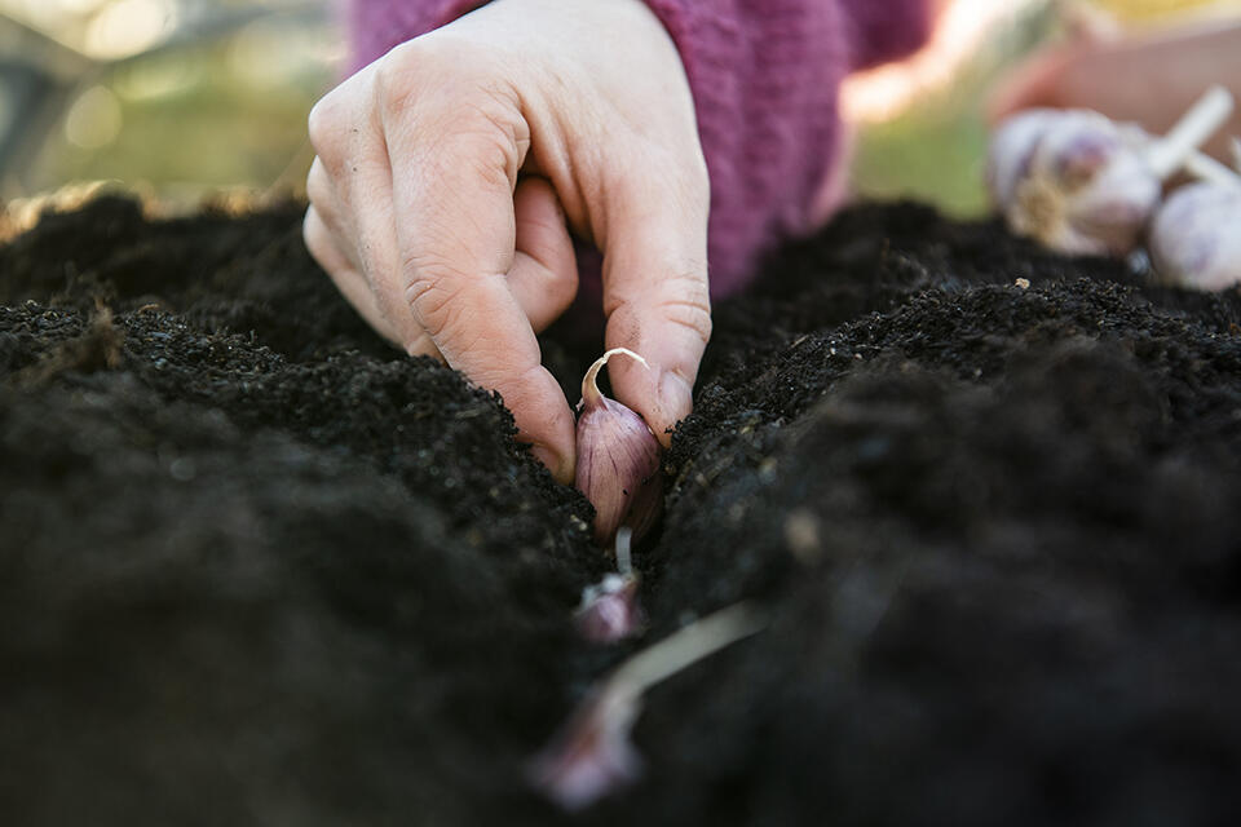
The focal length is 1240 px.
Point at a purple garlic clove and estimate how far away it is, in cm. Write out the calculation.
Location: (615, 459)
Endpoints: (600, 358), (634, 536)
Apparent size = sqrt((634 - 600)^2 + (536 - 358)^2) = 181 px
True size ≈ 3.1 cm
Depth = focal length * true size / apparent size = 1240 * 3.1 / 181 = 21.2 cm
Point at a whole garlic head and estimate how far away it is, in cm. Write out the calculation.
Location: (1073, 181)
Endpoints: (990, 145), (1149, 215)
Apparent size = sqrt((1149 - 990)^2 + (215 - 145)^2) = 174 px
True size ≈ 5.3 cm
Depth = focal length * true size / apparent size = 1240 * 5.3 / 174 = 37.8 cm
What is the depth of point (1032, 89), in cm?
51.1
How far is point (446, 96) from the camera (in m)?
0.215
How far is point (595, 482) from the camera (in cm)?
21.2
